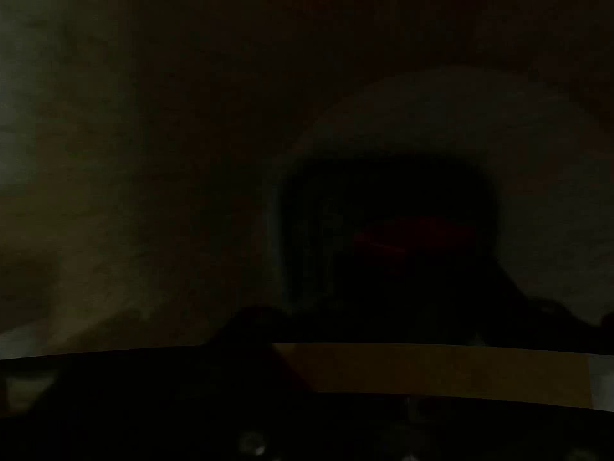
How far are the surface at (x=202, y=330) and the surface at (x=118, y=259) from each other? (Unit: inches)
2.3 inches
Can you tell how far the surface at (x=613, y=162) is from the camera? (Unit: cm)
16.6 centimetres
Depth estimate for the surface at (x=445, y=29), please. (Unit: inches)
5.9 inches
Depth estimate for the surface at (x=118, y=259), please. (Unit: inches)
6.8 inches
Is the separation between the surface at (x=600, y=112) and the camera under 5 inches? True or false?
false
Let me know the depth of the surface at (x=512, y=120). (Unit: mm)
170 millimetres
